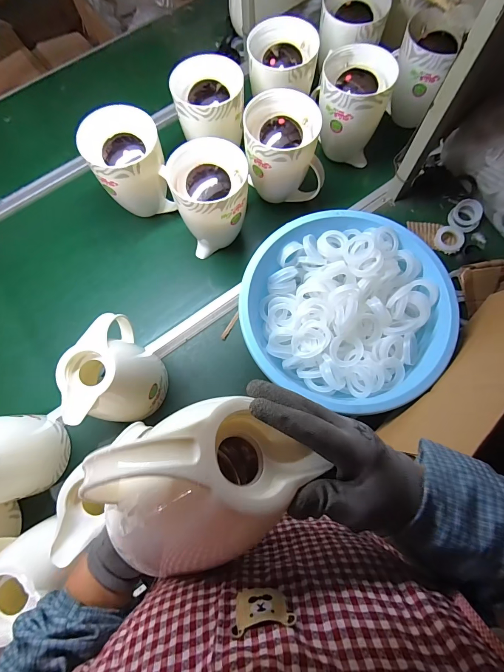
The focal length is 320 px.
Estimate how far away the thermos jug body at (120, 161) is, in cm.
69.4
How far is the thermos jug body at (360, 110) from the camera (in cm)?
73.4
